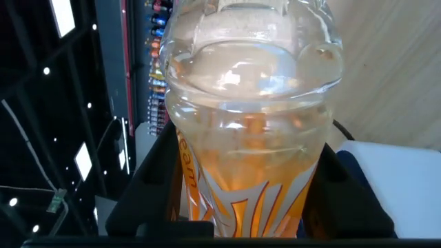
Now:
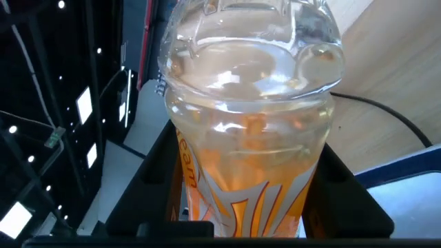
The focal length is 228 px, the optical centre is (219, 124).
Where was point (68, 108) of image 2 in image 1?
[67, 167]
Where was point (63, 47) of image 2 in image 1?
[54, 109]
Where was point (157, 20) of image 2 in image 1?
[137, 66]
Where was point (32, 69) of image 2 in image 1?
[25, 137]
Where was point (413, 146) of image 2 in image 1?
hidden
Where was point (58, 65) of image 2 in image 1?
[51, 128]
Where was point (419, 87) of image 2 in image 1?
[349, 88]
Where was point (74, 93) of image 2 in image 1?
[70, 151]
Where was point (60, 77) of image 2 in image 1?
[55, 139]
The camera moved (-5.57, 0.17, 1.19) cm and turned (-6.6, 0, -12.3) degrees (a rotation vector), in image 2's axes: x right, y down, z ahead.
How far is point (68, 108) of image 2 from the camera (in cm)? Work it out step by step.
Match in image 1: (67, 167)
Lens distortion: small
With the camera's turn undone = (67, 167) rotated by (6.6, 0, 12.3) degrees = (65, 108)
Parallax in x = 65 - 68 = -3 px, too small to triangulate
Depth by eye ≈ 351.3 cm
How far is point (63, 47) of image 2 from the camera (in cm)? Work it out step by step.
Match in image 1: (54, 109)
Lens distortion: small
With the camera's turn undone = (54, 109) rotated by (6.6, 0, 12.3) degrees = (60, 47)
Parallax in x = 60 - 63 = -3 px, too small to triangulate
Depth by eye ≈ 296.6 cm
